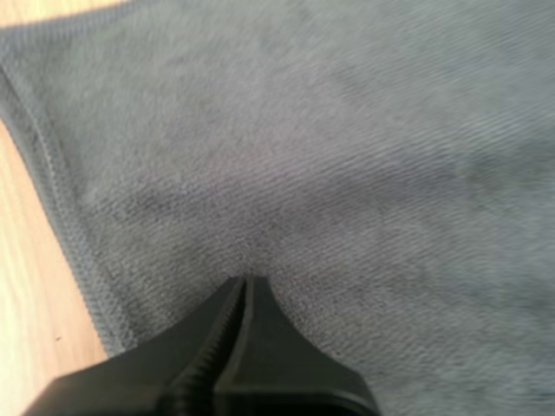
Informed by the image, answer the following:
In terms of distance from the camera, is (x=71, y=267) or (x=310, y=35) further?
(x=310, y=35)

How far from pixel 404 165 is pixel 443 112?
31 millimetres

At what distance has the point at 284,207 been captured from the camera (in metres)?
0.131

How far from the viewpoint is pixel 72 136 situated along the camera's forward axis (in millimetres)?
129

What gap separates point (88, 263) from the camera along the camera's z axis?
0.123m

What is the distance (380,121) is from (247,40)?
0.214ft

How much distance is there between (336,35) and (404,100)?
0.041m

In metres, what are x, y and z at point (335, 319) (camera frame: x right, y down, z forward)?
(0.020, 0.044, 0.130)

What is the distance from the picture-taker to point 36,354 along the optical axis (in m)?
0.117

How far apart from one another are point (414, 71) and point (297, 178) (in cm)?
7.1

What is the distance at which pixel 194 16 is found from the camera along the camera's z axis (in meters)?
0.141

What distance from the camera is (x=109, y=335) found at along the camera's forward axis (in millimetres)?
121

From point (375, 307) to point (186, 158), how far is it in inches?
3.71

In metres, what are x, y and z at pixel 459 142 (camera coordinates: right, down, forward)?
(0.074, -0.027, 0.141)

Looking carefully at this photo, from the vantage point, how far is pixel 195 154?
0.132m

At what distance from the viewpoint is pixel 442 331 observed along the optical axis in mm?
132

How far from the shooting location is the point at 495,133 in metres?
0.143

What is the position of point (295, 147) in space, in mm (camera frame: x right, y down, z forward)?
(5, -23, 135)
